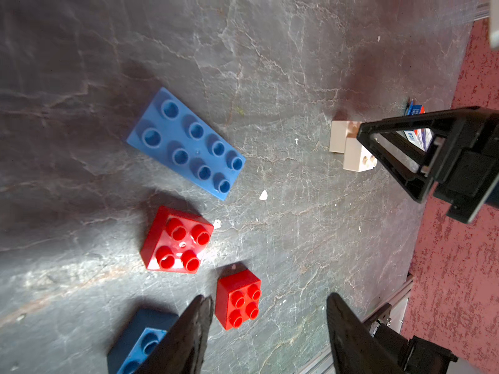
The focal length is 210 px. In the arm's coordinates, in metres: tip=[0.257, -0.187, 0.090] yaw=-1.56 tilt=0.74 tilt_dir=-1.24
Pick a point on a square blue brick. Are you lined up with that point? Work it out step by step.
Square blue brick: at (151, 323)
Where the gripper would land, going straight down: (206, 248)
Error right in the picture ≈ -0.036 m
Error up in the picture ≈ -0.037 m
Picture right, in the arm's axes = (cos(yaw), sin(yaw)) = (cos(-1.56), sin(-1.56)) = (0.011, -1.000)
Picture up, in the arm's axes = (-sin(yaw), cos(yaw)) = (1.000, 0.011)
Move = error right × picture right + error up × picture up = -0.036 × (0.011, -1.000) + (-0.037) × (1.000, 0.011) = (-0.037, 0.036) m
New position = tip + move = (0.257, -0.187) + (-0.037, 0.036) = (0.220, -0.151) m
Distance to move = √((-0.037)² + 0.036²) = 0.052 m
Lined up (within 0.02 m)? 0.052 ≥ 0.02, so no
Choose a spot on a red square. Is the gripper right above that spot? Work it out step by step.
Red square: at (178, 237)
Where the gripper would land, going straight down: (206, 248)
Error right in the picture ≈ -0.018 m
Error up in the picture ≈ 0.015 m
Picture right, in the arm's axes = (cos(yaw), sin(yaw)) = (cos(-1.56), sin(-1.56)) = (0.011, -1.000)
Picture up, in the arm's axes = (-sin(yaw), cos(yaw)) = (1.000, 0.011)
Move = error right × picture right + error up × picture up = -0.018 × (0.011, -1.000) + 0.015 × (1.000, 0.011) = (0.015, 0.018) m
New position = tip + move = (0.257, -0.187) + (0.015, 0.018) = (0.272, -0.169) m
Distance to move = √(0.015² + 0.018²) = 0.023 m
Lined up (within 0.02 m)? 0.023 ≥ 0.02, so no
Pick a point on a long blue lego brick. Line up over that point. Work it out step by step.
Long blue lego brick: at (170, 134)
Where the gripper would land, going straight down: (206, 248)
Error right in the picture ≈ -0.015 m
Error up in the picture ≈ 0.069 m
Picture right, in the arm's axes = (cos(yaw), sin(yaw)) = (cos(-1.56), sin(-1.56)) = (0.011, -1.000)
Picture up, in the arm's axes = (-sin(yaw), cos(yaw)) = (1.000, 0.011)
Move = error right × picture right + error up × picture up = -0.015 × (0.011, -1.000) + 0.069 × (1.000, 0.011) = (0.069, 0.016) m
New position = tip + move = (0.257, -0.187) + (0.069, 0.016) = (0.326, -0.171) m
Distance to move = √(0.069² + 0.016²) = 0.071 m
Lined up already (within 0.02 m)? 0.071 ≥ 0.02, so no
